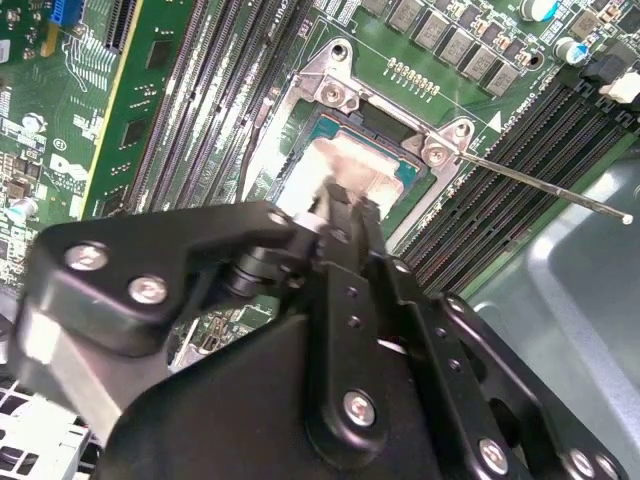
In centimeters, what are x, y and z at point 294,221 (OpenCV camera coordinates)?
(-0.7, -0.5, 11.8)

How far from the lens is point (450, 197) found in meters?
0.169

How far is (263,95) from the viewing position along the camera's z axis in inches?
5.83

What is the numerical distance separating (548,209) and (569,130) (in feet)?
0.116

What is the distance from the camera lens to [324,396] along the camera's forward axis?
0.062 m

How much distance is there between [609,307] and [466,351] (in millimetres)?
74

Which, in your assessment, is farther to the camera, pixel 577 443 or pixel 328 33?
pixel 328 33

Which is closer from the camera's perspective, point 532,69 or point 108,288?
point 108,288

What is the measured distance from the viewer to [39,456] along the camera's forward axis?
218mm

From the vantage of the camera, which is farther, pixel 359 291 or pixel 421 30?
pixel 421 30

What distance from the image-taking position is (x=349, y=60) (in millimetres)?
140

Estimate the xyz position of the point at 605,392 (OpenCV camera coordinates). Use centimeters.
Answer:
(9.5, 5.1, 12.9)

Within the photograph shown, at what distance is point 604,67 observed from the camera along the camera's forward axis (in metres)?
0.123

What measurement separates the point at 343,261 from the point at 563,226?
121 millimetres

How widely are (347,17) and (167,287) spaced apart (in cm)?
11.1

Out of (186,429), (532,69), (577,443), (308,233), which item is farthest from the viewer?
(532,69)

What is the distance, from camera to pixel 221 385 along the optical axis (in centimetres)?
6.1

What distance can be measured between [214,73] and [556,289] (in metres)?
0.161

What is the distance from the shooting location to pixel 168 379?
0.061m

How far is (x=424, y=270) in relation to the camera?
7.57 inches

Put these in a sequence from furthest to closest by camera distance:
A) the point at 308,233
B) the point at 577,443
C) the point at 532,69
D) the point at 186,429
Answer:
the point at 532,69 → the point at 308,233 → the point at 577,443 → the point at 186,429

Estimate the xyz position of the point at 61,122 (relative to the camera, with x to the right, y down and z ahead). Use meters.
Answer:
(-0.103, -0.046, 0.158)

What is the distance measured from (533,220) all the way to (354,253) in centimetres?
9.9
